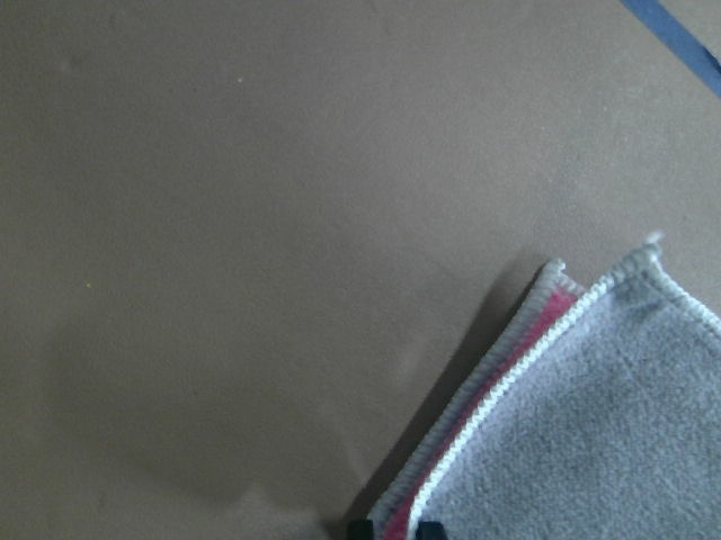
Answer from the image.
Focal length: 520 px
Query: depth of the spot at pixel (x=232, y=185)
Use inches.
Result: 6.1
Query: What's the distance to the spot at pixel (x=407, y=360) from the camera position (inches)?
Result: 6.5
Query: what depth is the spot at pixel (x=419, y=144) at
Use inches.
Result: 6.5
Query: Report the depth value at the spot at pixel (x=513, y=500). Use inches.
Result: 6.5
